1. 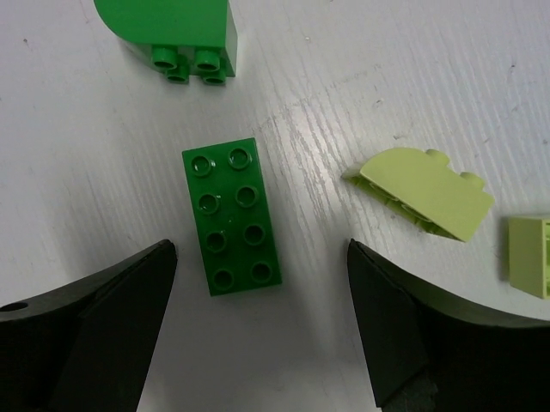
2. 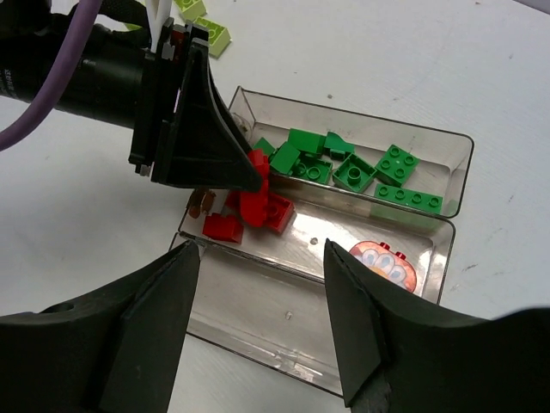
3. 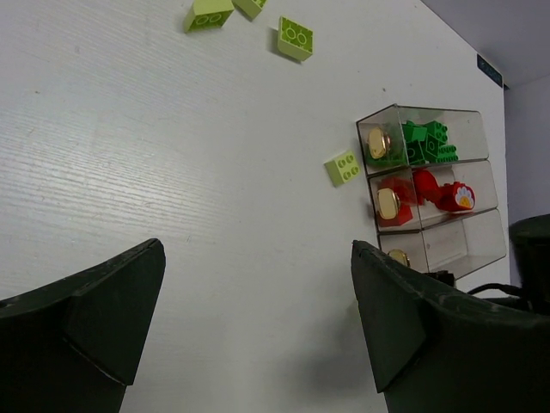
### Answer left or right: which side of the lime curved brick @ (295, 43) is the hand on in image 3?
left

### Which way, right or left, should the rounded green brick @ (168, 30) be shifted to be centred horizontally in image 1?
right

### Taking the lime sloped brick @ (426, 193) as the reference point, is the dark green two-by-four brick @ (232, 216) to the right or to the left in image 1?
left

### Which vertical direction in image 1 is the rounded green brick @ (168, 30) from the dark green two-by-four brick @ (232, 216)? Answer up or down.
up

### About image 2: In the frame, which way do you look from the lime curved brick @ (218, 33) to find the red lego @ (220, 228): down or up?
down

